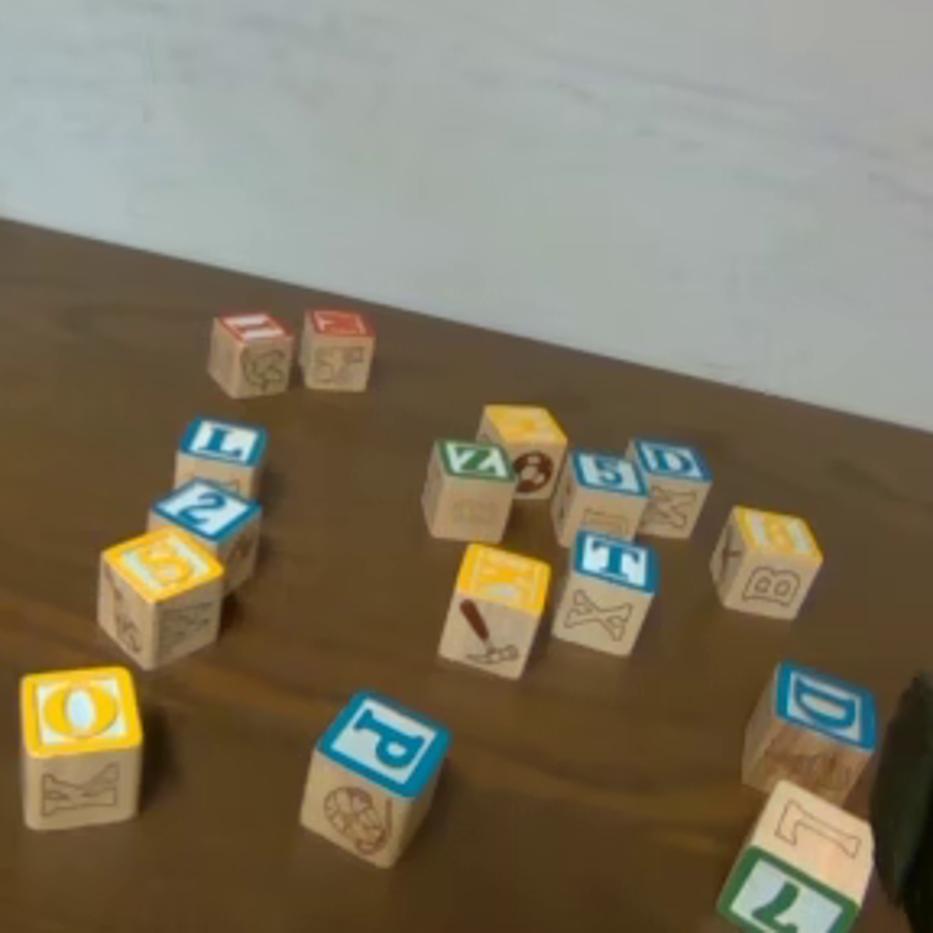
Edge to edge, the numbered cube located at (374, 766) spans 33 millimetres.
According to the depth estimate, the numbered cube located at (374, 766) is 278 millimetres from the camera.
